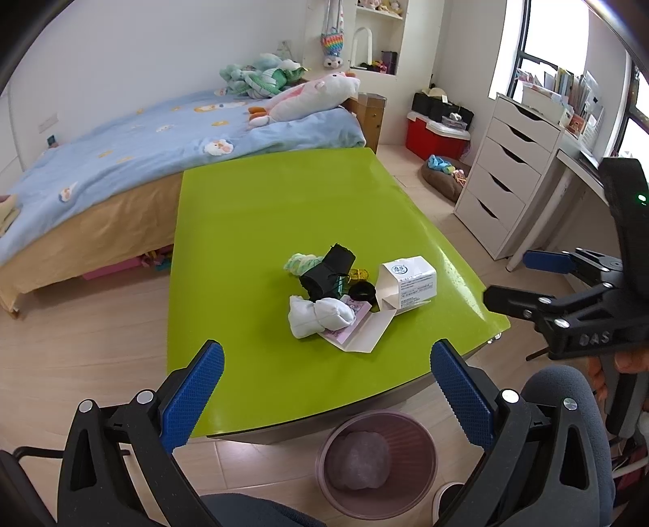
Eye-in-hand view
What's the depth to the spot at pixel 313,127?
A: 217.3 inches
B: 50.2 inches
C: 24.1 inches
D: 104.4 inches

C: 24.1 inches

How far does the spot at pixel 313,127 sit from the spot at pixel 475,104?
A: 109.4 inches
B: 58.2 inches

B: 58.2 inches

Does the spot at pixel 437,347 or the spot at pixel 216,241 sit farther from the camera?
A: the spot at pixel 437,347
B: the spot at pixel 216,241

B: the spot at pixel 216,241

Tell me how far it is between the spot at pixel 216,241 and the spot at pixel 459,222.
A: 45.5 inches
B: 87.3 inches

A: 45.5 inches

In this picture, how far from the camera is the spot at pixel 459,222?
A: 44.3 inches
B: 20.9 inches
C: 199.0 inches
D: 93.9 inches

A: 44.3 inches

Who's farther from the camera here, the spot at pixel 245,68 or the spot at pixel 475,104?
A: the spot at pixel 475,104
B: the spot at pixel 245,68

A: the spot at pixel 475,104

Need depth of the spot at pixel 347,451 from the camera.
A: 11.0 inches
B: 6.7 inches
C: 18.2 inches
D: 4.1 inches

C: 18.2 inches

